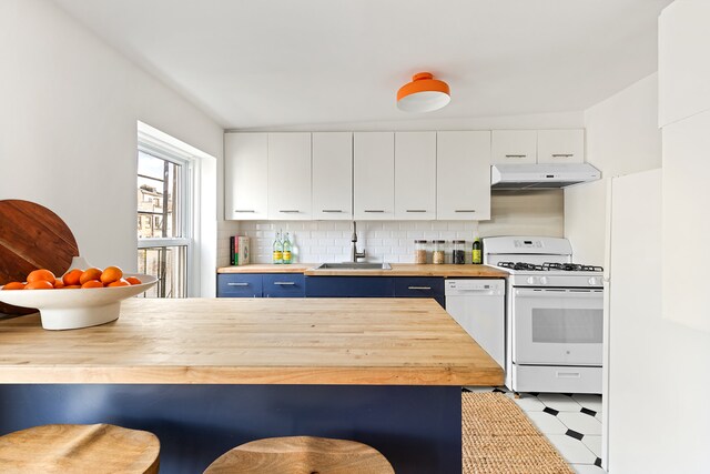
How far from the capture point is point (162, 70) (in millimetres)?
2094

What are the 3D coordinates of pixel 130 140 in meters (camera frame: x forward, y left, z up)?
(1.94, 1.26, 0.54)

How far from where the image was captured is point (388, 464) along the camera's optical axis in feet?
2.46

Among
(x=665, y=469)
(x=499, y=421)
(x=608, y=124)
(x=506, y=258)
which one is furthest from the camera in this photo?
(x=506, y=258)

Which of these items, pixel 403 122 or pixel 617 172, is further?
pixel 403 122

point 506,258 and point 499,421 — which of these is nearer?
point 499,421

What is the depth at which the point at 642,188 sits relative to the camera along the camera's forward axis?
1550 millimetres

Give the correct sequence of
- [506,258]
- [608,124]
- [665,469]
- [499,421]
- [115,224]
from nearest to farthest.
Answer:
[665,469] → [115,224] → [499,421] → [608,124] → [506,258]

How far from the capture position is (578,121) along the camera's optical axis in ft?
9.98

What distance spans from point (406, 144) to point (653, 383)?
233 cm

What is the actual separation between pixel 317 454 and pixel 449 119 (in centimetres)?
299

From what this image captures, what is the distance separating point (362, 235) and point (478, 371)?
8.84ft

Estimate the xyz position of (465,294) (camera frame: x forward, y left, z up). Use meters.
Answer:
(2.75, -0.88, -0.46)

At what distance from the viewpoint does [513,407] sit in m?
2.39

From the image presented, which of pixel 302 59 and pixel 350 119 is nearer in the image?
pixel 302 59

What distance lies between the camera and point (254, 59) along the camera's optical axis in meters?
2.03

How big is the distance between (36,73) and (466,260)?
10.5 ft

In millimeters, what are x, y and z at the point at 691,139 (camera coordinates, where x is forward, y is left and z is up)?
(1158, -1127, 327)

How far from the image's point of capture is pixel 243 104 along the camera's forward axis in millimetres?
2686

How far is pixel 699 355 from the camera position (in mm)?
1266

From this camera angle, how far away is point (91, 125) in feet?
5.50

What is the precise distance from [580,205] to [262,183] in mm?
2818

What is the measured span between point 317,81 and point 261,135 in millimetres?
1064
